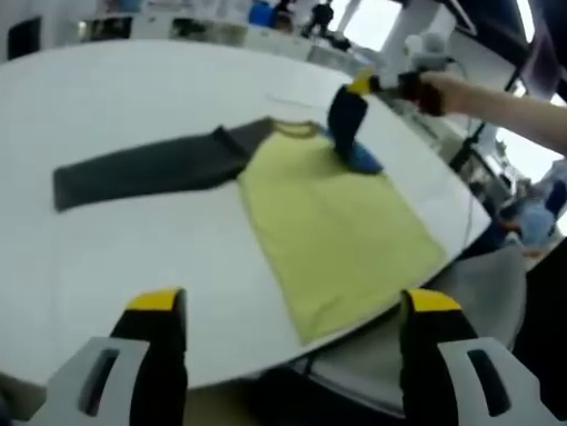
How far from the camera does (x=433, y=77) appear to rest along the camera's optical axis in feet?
0.86

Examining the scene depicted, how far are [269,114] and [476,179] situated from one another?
8.582ft

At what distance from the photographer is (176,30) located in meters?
3.11

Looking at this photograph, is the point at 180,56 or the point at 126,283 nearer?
the point at 126,283

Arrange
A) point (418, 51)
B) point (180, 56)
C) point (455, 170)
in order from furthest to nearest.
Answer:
point (455, 170) > point (180, 56) > point (418, 51)

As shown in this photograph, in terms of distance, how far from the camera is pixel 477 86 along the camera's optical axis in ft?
0.76

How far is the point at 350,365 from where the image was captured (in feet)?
0.76

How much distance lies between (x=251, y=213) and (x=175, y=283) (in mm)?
144

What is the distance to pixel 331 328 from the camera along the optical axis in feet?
0.84

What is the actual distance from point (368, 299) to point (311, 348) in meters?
0.11

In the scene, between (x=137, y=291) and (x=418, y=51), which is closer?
(x=137, y=291)

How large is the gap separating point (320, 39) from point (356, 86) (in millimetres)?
3016

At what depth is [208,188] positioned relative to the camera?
0.33 m

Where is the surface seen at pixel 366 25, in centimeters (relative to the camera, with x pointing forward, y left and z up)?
(399.8, -194.0, 438.1)

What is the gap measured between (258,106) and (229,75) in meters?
0.21

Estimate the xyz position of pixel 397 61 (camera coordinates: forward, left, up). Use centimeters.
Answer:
(335.7, -212.3, 277.5)

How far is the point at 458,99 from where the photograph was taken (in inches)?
10.16

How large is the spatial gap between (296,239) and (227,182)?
0.442 ft

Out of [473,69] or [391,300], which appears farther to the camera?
[473,69]

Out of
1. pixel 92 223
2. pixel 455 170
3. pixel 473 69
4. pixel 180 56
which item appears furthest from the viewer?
pixel 473 69

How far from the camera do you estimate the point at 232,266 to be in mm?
270

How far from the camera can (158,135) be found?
1.198 ft

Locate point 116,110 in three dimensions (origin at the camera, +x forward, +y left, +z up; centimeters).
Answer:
(36.5, 35.1, 20.1)
